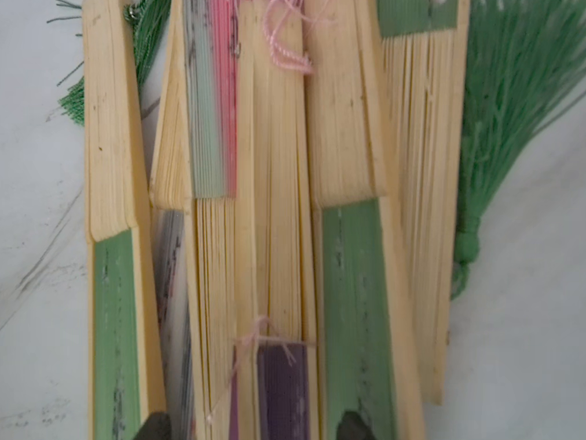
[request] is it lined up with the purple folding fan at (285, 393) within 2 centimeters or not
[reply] yes
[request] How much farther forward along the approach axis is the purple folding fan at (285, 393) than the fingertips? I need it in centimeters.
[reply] 1.3 centimeters
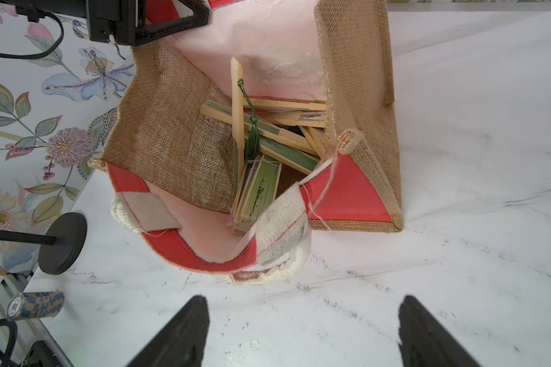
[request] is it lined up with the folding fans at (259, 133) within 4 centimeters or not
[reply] no
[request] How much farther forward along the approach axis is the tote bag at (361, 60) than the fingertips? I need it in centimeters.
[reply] 17.8 centimeters
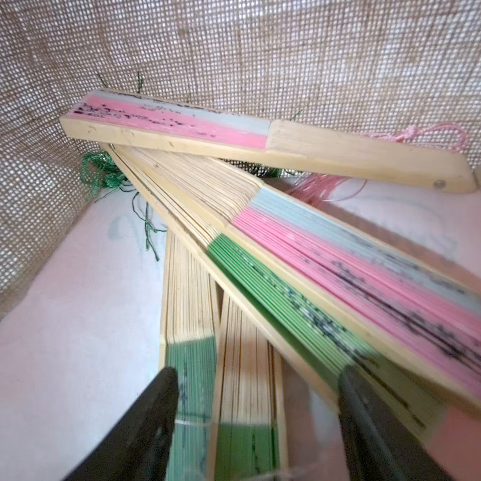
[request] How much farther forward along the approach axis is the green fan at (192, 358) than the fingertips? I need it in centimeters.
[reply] 1.7 centimeters
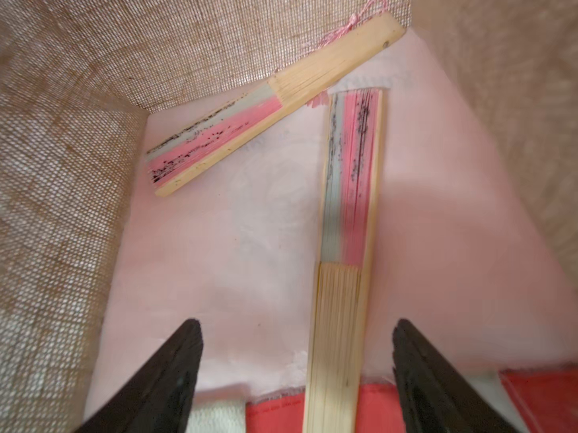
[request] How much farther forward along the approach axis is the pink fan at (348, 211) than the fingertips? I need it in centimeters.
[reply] 7.2 centimeters
